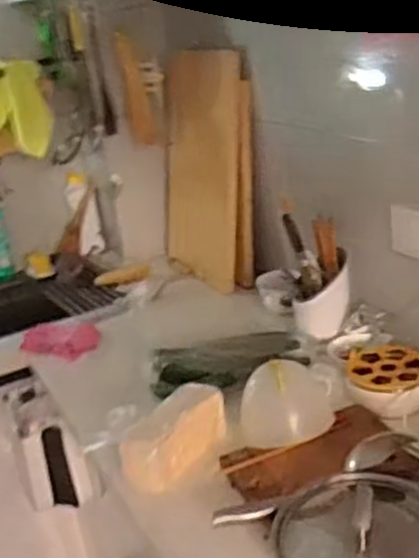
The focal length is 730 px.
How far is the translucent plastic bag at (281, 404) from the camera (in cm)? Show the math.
Edges: (239, 409), (334, 409)
Actual size: about 15.0 cm
Apparent size = 334 - 239 = 95 px
Depth = focal length * actual size / apparent size = 730 * 15.0 / 95 = 115.3 cm
